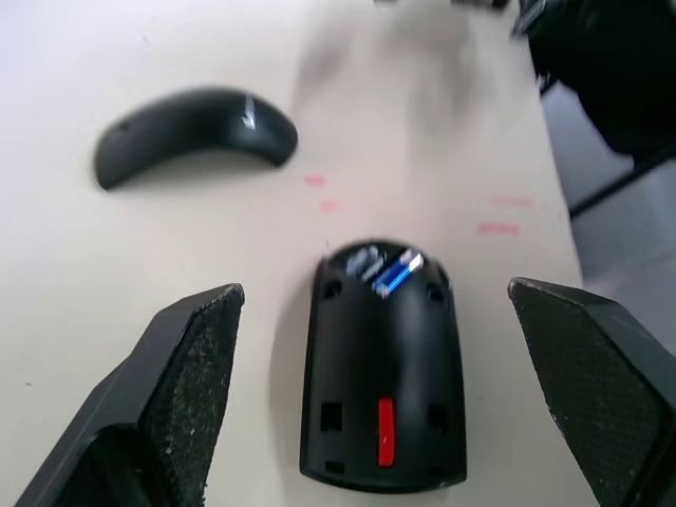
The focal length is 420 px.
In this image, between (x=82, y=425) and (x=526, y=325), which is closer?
(x=82, y=425)

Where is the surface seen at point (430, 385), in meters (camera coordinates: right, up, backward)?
(0.033, -0.048, -0.151)

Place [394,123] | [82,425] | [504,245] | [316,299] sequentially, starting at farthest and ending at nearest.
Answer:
[394,123], [504,245], [316,299], [82,425]

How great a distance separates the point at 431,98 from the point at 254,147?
12.7 centimetres

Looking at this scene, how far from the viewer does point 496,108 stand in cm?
27.5

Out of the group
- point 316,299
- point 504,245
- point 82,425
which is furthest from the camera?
point 504,245

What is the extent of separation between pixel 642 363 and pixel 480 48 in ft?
1.02

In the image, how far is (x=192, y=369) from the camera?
2.76 inches

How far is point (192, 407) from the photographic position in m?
0.07

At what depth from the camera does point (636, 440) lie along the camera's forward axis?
61 millimetres

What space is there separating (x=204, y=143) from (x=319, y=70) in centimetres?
11.4

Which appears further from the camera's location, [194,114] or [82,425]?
[194,114]

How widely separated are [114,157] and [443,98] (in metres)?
0.21

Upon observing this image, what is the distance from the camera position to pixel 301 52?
0.31m

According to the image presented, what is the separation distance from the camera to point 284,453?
16.1cm

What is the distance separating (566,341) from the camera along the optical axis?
8.0 cm

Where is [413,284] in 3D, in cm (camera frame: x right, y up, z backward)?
(3.1, -1.3, -17.1)

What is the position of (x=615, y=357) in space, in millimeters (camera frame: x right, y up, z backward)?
(44, -17, -65)

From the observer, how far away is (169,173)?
0.24 meters

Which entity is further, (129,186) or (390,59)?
(390,59)

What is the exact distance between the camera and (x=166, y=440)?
0.06 metres

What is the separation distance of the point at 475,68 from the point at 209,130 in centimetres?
19.6
